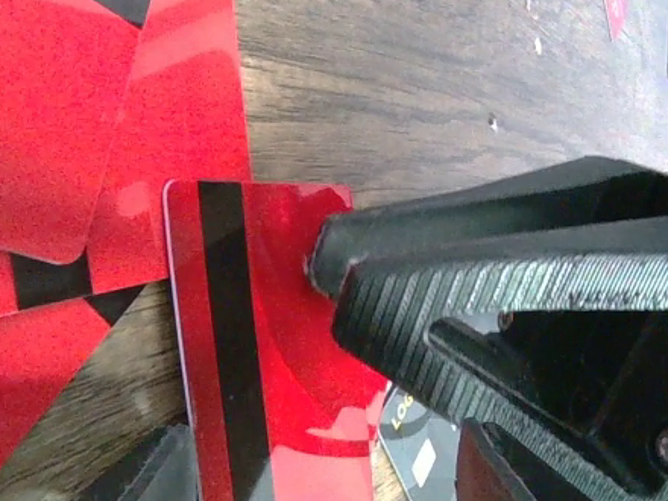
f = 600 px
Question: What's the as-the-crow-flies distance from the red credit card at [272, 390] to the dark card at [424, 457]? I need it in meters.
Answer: ~0.068 m.

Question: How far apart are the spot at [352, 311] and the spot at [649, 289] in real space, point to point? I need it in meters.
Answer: ~0.047 m.

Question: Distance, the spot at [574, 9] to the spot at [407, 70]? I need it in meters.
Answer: ~0.177 m.

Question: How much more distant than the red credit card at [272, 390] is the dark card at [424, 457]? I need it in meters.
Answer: ~0.049 m.

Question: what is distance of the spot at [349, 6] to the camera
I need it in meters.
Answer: ~0.140 m.

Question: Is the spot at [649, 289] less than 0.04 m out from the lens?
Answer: No.

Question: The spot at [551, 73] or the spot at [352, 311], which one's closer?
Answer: The spot at [352, 311].

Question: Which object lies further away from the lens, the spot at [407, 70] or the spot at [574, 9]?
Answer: The spot at [574, 9].

